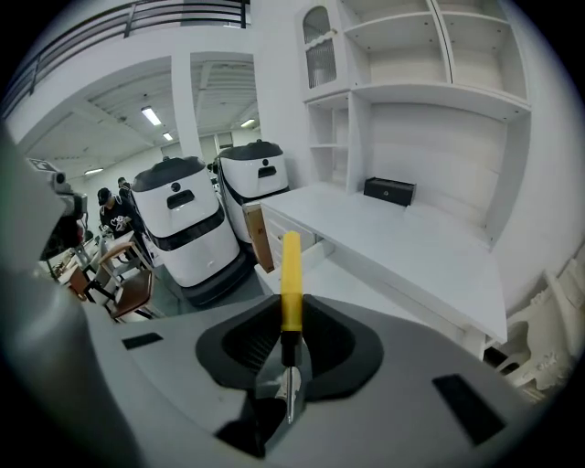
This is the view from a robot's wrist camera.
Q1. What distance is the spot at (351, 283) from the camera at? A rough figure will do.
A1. roughly 15 inches

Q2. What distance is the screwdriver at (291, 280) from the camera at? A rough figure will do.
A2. roughly 4 inches

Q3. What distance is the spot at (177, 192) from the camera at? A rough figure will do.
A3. roughly 24 inches

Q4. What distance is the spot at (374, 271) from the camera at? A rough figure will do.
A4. roughly 15 inches

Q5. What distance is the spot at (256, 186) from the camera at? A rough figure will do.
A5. roughly 39 inches

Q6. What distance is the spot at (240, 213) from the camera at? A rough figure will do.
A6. roughly 43 inches

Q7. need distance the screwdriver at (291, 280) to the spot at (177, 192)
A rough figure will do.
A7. roughly 34 inches

